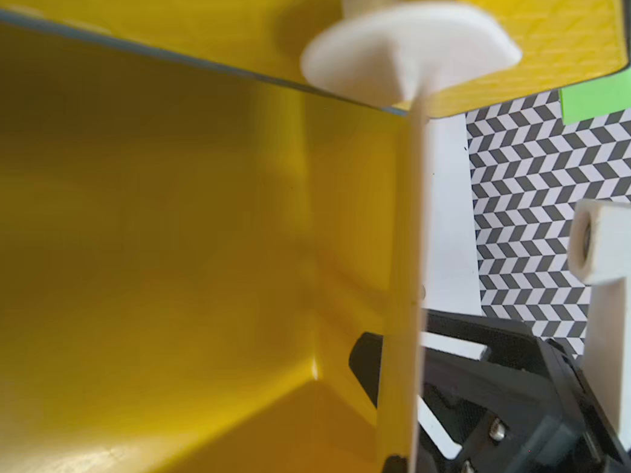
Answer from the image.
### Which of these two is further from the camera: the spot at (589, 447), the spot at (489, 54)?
spot at (589, 447)

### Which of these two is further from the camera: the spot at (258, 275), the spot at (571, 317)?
spot at (571, 317)

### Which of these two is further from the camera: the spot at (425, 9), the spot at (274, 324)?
spot at (274, 324)

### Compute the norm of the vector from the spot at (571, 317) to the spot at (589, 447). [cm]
56.1

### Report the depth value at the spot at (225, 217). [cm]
19.3

